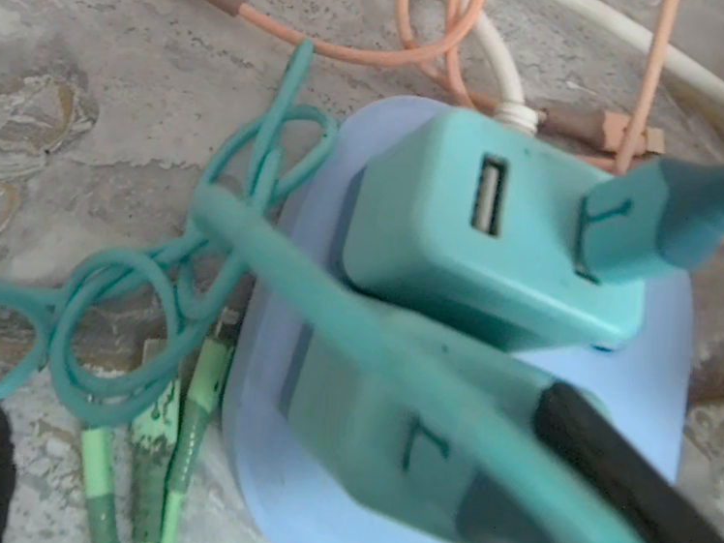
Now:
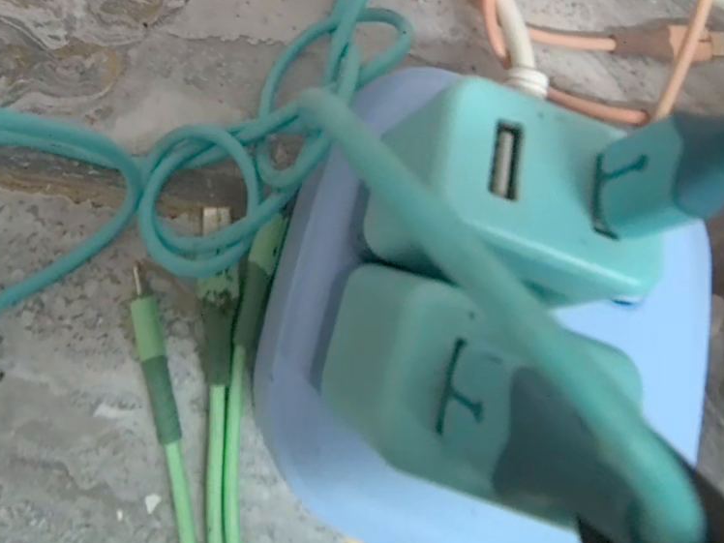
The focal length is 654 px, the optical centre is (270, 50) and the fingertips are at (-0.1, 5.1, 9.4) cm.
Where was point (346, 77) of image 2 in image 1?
[261, 192]
